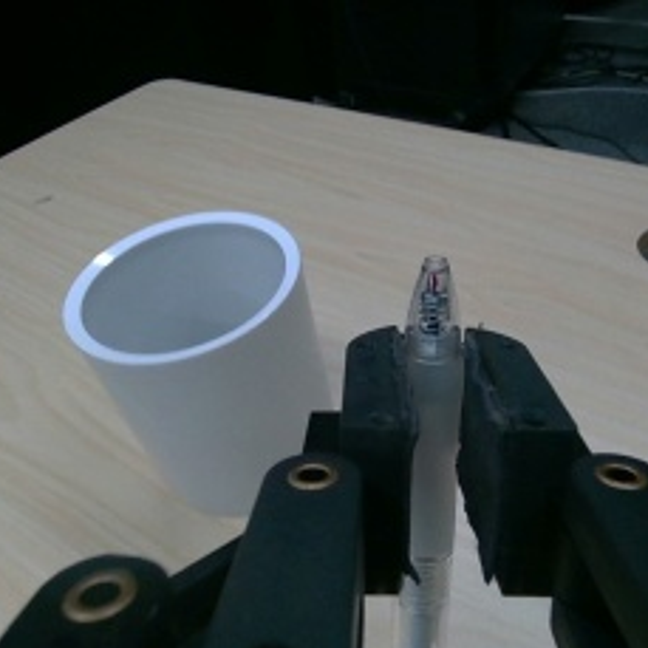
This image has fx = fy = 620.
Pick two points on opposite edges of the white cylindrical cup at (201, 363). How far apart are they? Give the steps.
Actual size ≈ 7.6 cm
Opposite edges: (125, 415), (303, 294)
Size in the image = sqrt((303 - 125)^2 + (415 - 294)^2) = 215 px
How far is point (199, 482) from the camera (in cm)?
24.2
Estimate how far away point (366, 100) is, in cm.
182.7
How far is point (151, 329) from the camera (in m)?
0.257
